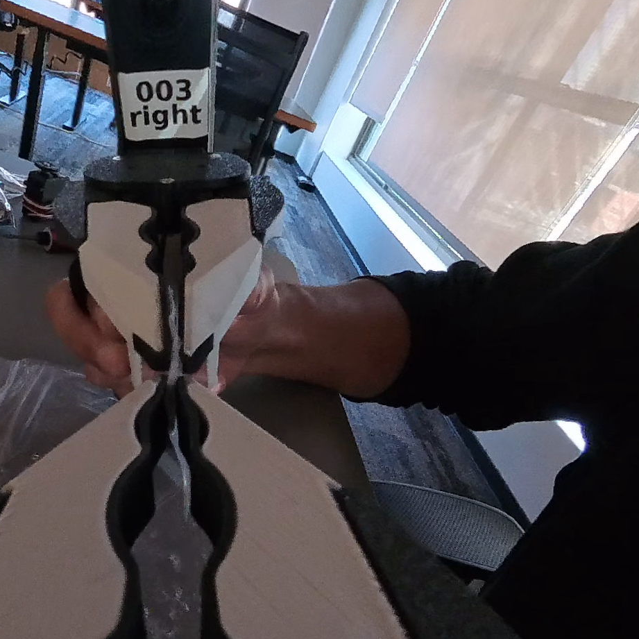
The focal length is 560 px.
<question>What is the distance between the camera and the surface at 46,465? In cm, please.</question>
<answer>8.9</answer>
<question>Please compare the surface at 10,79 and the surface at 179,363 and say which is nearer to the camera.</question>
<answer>surface at 179,363</answer>
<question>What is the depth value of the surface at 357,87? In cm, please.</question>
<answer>543.7</answer>
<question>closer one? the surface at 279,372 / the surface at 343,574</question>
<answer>surface at 343,574</answer>
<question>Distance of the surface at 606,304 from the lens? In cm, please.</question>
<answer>39.7</answer>
